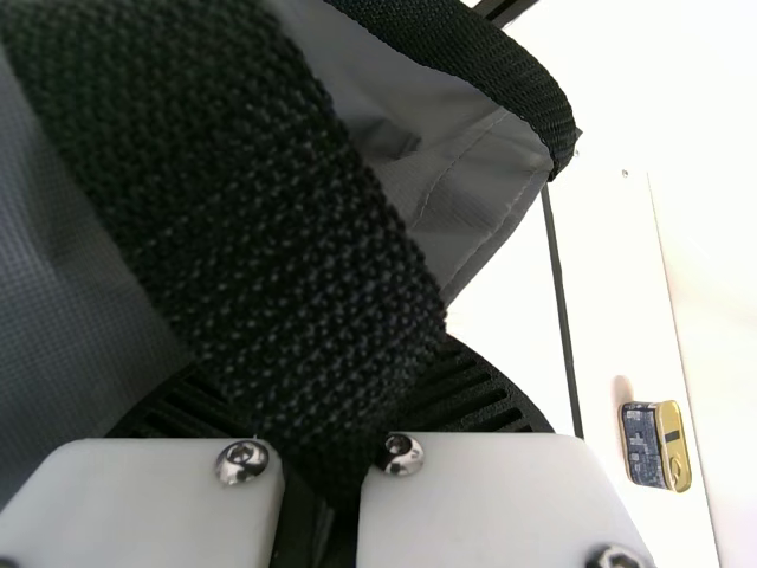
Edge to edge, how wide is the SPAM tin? 3 inches.
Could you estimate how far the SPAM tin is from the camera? 19 inches.
